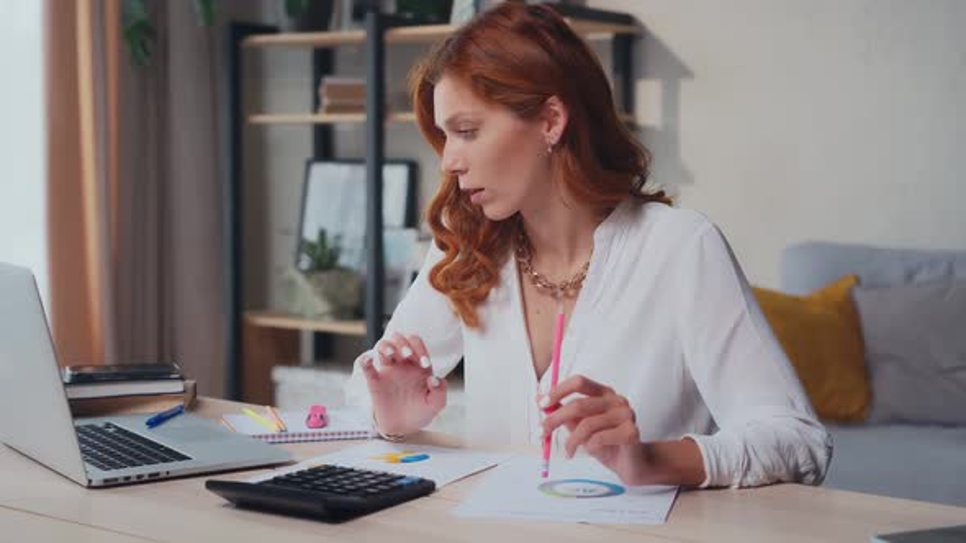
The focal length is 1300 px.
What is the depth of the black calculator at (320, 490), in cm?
137.3
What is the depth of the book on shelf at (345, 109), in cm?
401.2
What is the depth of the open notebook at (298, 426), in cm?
178.8
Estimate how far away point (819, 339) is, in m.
3.135
